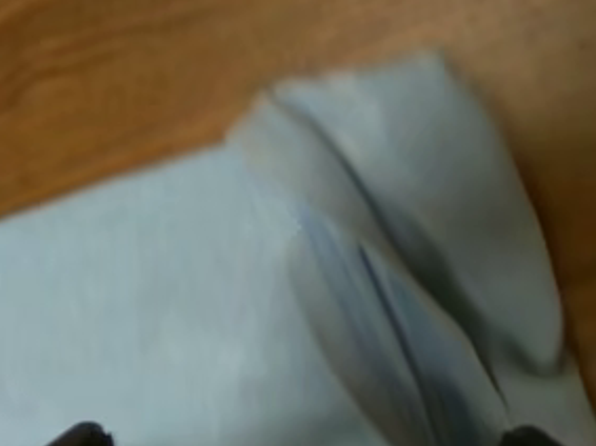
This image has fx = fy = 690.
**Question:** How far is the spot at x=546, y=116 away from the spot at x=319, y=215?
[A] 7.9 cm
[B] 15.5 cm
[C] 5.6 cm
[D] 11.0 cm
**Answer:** C

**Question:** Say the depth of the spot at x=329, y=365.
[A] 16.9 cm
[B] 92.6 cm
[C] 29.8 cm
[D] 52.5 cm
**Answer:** A

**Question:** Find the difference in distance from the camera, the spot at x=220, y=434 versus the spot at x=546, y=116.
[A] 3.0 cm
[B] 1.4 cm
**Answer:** A

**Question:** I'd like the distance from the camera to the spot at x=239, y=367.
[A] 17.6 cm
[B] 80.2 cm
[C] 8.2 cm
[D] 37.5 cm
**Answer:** A

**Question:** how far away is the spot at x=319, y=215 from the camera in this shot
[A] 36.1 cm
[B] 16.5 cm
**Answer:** B

